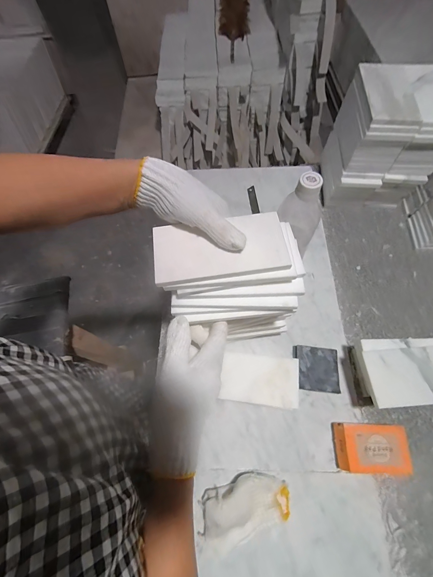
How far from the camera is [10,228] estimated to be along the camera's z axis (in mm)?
295

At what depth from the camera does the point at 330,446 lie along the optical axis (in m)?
0.403

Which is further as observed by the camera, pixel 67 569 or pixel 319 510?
pixel 319 510

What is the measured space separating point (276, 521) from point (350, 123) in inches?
25.04

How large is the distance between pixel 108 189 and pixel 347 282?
448 millimetres

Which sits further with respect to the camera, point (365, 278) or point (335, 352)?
point (365, 278)

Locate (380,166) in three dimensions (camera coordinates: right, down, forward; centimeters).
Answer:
(30.6, -22.6, 50.0)

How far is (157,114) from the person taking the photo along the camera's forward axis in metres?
1.632

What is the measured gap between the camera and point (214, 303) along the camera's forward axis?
32.1 centimetres

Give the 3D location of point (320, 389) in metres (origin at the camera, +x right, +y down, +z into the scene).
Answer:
(0.166, 0.161, 0.429)

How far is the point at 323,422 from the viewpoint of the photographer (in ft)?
1.359

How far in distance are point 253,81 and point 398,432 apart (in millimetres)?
1564

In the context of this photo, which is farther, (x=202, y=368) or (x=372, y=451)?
(x=372, y=451)

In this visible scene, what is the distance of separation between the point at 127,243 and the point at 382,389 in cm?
148.3

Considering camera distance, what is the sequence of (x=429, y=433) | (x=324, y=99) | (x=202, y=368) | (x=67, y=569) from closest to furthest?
(x=67, y=569), (x=202, y=368), (x=429, y=433), (x=324, y=99)

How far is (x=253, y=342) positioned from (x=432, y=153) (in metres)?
0.455

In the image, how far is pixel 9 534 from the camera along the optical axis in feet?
0.392

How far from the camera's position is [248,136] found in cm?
143.7

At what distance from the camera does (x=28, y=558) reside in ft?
0.409

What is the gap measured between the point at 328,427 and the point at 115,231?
1.567 m

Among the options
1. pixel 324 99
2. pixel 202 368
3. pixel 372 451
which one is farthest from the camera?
pixel 324 99

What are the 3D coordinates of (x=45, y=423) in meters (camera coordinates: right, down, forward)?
(-0.107, 0.085, 0.169)

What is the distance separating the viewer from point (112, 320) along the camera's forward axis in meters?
1.359
